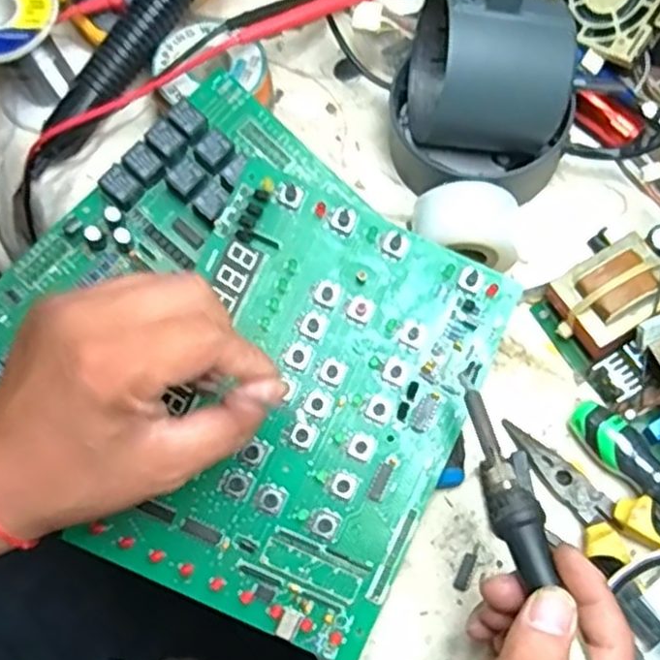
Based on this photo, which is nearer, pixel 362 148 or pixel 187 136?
pixel 187 136

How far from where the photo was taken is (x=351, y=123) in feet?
1.655

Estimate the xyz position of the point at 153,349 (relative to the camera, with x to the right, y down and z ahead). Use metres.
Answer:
(-0.065, 0.008, 0.286)

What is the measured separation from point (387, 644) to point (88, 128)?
35.6 centimetres

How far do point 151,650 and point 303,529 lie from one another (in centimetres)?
33.6

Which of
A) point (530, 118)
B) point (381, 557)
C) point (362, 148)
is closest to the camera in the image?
point (381, 557)

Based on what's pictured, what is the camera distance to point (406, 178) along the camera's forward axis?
1.575ft

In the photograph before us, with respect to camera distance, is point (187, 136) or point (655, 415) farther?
point (187, 136)

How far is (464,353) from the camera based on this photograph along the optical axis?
395 millimetres

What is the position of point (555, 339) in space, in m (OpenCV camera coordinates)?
(0.131, 0.006, 0.436)

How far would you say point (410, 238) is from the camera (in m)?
0.406

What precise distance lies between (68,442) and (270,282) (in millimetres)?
148

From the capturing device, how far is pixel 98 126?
1.637 ft

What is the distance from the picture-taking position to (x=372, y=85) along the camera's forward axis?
0.519m

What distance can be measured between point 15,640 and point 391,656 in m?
0.304

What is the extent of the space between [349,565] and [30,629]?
295mm

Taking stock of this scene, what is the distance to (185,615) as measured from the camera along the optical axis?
24.84 inches

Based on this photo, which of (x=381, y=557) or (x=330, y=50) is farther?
(x=330, y=50)

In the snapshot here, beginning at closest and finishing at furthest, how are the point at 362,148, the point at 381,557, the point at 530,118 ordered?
1. the point at 381,557
2. the point at 530,118
3. the point at 362,148

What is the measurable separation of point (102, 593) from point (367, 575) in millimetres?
283

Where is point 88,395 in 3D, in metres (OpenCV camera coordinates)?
(-0.087, 0.025, 0.279)

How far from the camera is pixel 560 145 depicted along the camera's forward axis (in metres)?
0.454

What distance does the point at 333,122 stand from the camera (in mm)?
505
